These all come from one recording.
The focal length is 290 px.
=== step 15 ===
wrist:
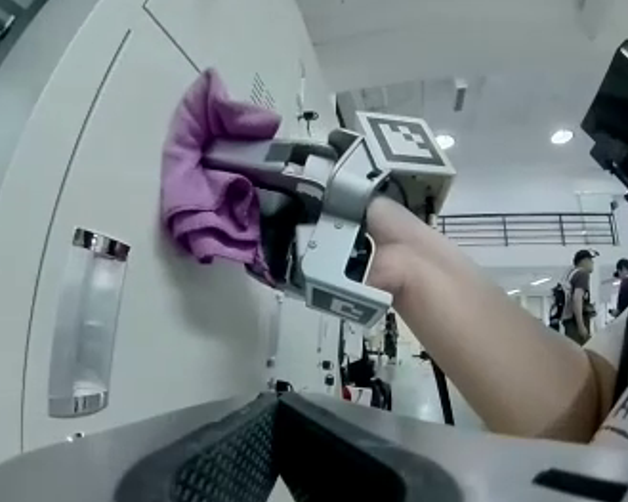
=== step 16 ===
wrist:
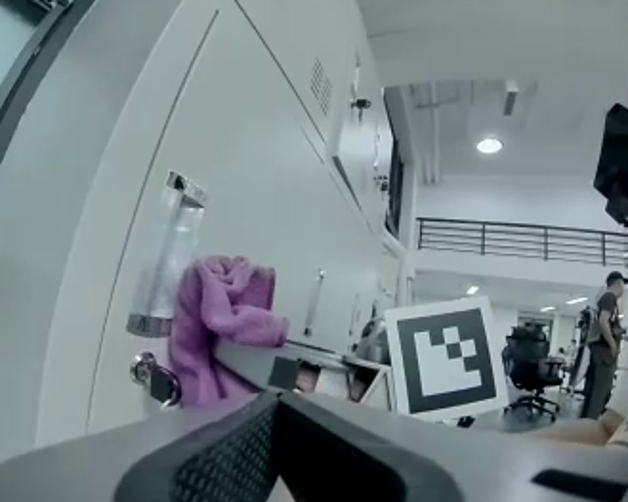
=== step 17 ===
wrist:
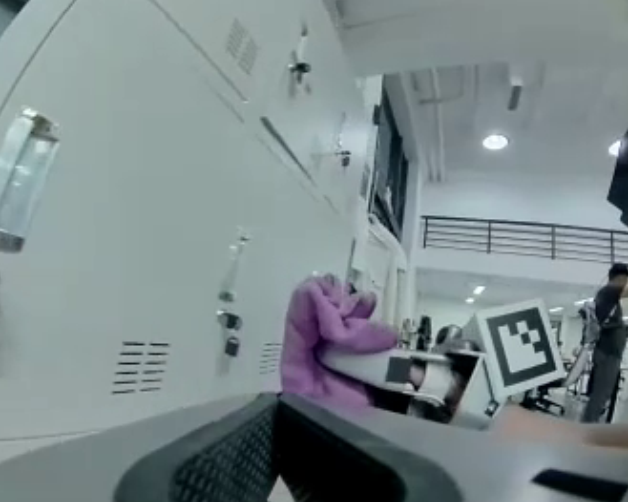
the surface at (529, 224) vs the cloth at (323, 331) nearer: the cloth at (323, 331)
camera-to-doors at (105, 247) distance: 22.8 cm
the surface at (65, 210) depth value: 18.8 cm
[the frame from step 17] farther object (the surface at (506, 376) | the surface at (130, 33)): the surface at (130, 33)
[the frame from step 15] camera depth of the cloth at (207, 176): 20.4 cm
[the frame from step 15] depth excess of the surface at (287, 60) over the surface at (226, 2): 20.1 cm
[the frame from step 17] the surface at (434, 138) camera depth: 618.3 cm
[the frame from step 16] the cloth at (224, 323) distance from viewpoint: 17.0 cm
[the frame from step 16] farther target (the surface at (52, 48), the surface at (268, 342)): the surface at (52, 48)
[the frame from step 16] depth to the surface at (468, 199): 688.7 cm
